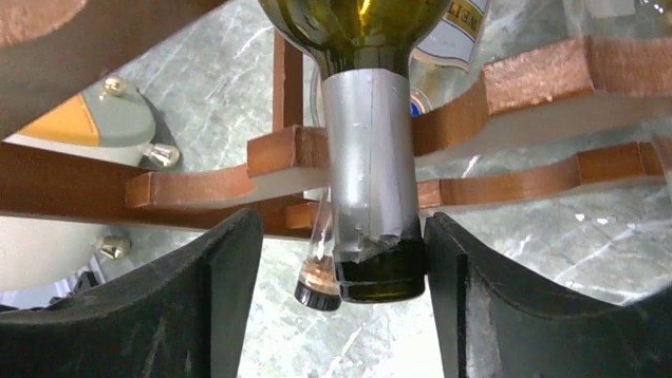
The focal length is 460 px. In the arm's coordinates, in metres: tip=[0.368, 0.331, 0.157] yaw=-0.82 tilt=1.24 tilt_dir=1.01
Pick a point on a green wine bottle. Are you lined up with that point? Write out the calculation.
Green wine bottle: at (354, 2)
Where the gripper would land if lowered vertically: (502, 253)
Gap right in the picture ≈ 0.025 m, ignoring height (the point only appears left of the landing spot because of the viewpoint)
Gap up in the picture ≈ 0.056 m
Picture right, in the arm's axes = (cos(yaw), sin(yaw)) = (cos(-0.82), sin(-0.82)) = (0.682, -0.731)
Picture up, in the arm's axes = (-sin(yaw), cos(yaw)) = (0.731, 0.682)
Move = gap right × picture right + gap up × picture up = 0.025 × (0.682, -0.731) + 0.056 × (0.731, 0.682) = (0.058, 0.020) m
New position = tip + move = (0.368, 0.331) + (0.058, 0.020) = (0.426, 0.351) m
Distance to move = √(0.058² + 0.020²) = 0.061 m
Lined up (within 0.02 m)? 0.061 ≥ 0.02, so no
